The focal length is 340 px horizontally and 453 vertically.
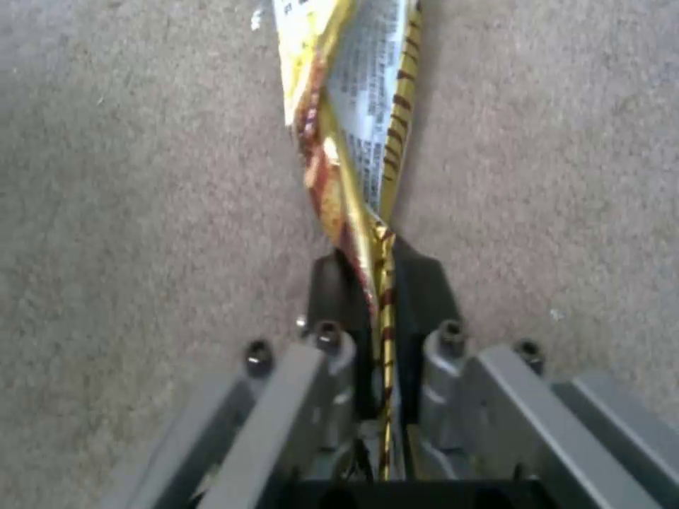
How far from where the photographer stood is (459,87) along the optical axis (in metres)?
0.136

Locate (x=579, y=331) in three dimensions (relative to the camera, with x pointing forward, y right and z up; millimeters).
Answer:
(113, 80, -19)

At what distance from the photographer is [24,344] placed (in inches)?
4.94

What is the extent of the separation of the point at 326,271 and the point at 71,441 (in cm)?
9.8

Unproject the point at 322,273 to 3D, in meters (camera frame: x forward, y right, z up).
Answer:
(0.108, -0.005, -0.004)

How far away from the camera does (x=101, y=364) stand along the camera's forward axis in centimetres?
12.2

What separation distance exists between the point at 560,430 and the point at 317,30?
0.107m

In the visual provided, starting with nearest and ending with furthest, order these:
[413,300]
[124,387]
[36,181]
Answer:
[413,300] → [124,387] → [36,181]

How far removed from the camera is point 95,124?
14.7 cm

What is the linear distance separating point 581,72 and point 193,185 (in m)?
0.157

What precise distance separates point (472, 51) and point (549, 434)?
11.8cm

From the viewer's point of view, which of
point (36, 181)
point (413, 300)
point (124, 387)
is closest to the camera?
point (413, 300)

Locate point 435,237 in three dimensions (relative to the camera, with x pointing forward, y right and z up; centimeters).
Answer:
(12.4, 3.4, 0.5)

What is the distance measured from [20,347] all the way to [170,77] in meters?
0.097

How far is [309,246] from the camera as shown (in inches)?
5.02

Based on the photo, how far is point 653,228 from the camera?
0.118 meters

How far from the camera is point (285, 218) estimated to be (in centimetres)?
13.0

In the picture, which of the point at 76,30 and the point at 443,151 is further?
the point at 76,30

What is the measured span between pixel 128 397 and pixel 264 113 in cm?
9.4

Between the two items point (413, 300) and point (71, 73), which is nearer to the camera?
point (413, 300)

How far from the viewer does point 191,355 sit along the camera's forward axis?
121 mm

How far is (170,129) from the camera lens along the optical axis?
0.143 metres
